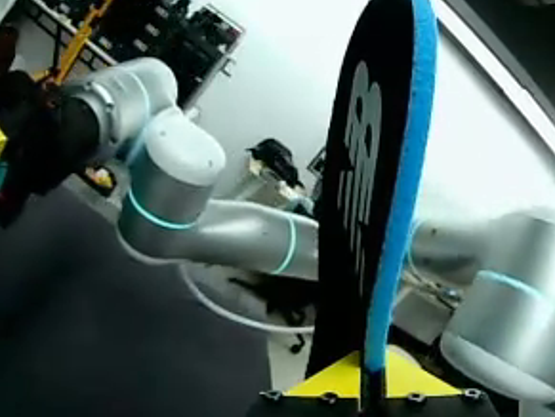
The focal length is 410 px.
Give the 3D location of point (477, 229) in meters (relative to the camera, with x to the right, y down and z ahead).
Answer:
(0.206, 0.023, 0.381)

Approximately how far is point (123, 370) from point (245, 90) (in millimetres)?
2644

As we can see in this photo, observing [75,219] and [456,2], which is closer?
[75,219]

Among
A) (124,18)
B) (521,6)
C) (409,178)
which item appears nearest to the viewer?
(409,178)

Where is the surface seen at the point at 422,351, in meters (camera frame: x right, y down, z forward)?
(1.448, 1.515, 3.826)

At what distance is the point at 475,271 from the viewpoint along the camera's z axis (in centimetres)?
36.9

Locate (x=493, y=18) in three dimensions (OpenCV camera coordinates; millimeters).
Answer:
(1610, -1521, 2571)

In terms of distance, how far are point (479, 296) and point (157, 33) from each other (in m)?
2.658

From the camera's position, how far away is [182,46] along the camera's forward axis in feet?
8.168

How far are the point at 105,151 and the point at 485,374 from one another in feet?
1.368

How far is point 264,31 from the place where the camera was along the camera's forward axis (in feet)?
9.316

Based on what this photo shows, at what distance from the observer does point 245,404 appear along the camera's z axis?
68.5 centimetres

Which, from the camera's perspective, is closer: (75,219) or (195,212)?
(195,212)

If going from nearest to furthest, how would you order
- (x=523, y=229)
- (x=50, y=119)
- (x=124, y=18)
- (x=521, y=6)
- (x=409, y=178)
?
1. (x=409, y=178)
2. (x=50, y=119)
3. (x=523, y=229)
4. (x=124, y=18)
5. (x=521, y=6)

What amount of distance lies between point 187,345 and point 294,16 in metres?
2.710

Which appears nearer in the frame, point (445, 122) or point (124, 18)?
point (124, 18)

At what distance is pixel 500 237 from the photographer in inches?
13.34

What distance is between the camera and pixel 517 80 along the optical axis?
2.730 metres

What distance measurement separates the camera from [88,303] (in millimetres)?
644

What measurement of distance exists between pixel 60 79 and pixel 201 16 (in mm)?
1055

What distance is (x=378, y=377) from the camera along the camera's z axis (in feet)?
0.312

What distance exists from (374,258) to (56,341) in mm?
591

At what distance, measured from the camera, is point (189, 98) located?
8.579ft
